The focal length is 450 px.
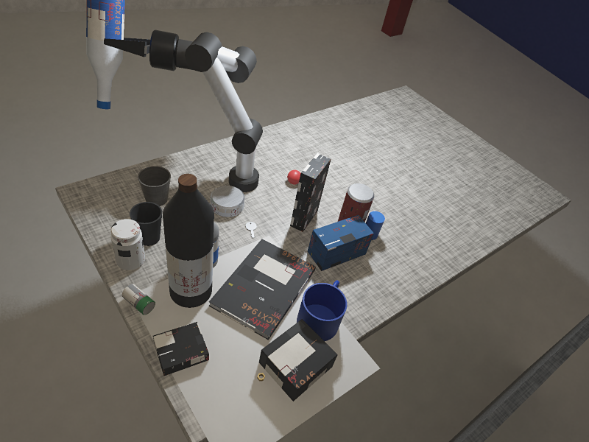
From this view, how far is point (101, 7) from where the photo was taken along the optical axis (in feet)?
3.110

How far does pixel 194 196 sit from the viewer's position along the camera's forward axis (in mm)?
750

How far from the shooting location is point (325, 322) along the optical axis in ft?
2.840

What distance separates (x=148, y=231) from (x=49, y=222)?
3.938ft

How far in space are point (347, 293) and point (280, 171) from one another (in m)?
0.427

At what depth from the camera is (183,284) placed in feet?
2.860

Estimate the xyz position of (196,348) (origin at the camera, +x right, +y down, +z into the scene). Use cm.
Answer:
(-18.1, 23.6, 84.2)

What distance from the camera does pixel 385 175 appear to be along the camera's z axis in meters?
1.327

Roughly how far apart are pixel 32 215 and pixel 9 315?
499mm

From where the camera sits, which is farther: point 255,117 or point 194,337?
point 255,117

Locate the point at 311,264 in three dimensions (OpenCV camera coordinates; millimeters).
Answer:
(38, 98, 1035)

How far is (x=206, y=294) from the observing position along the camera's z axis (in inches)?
36.45

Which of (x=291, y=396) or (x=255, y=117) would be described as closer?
(x=291, y=396)

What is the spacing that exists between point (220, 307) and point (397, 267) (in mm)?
436

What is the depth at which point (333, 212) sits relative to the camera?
3.895 feet

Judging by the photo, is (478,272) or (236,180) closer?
(236,180)

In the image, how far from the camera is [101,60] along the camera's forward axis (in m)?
0.991
